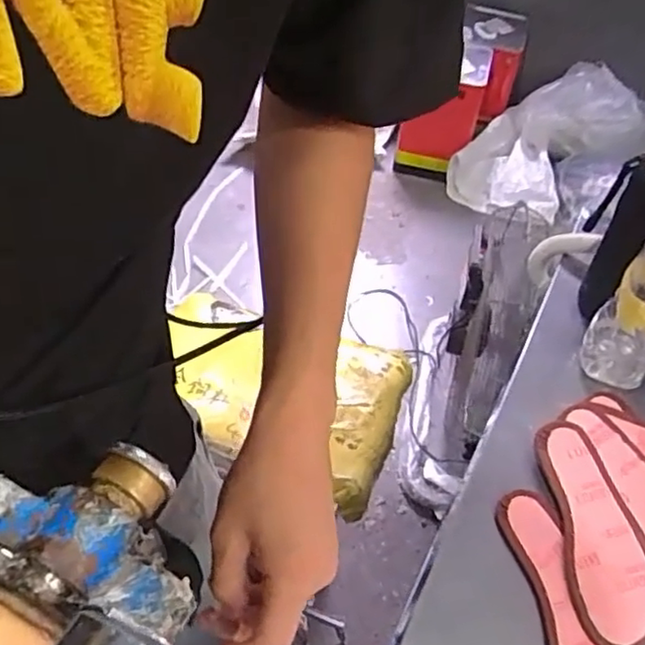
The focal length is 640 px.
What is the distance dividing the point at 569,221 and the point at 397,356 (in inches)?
47.27

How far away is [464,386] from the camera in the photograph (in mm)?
1199

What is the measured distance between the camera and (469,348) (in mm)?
1221

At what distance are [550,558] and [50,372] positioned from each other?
0.449 metres

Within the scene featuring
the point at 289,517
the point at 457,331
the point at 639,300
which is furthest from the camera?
the point at 457,331

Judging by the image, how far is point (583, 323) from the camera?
2.476ft

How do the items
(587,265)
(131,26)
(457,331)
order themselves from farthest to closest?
(457,331) → (587,265) → (131,26)

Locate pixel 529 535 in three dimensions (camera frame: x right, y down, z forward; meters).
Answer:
(0.191, 0.196, 0.567)

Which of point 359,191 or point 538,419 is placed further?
point 538,419

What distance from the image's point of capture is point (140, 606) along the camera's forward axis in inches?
11.13

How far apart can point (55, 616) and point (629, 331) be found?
0.576 m

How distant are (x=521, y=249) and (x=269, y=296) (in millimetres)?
1078

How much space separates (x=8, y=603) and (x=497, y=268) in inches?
50.54

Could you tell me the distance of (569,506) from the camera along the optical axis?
0.584 meters

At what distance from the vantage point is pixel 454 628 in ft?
1.704

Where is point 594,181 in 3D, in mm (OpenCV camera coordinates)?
(811, -411, 1945)

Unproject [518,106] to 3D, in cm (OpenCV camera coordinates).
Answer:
(63.4, -68.3, 213.4)

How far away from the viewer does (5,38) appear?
19.8cm

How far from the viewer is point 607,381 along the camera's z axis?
2.270 feet

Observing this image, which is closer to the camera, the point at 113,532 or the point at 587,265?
the point at 113,532

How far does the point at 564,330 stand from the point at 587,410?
0.176m

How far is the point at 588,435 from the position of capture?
0.623 meters
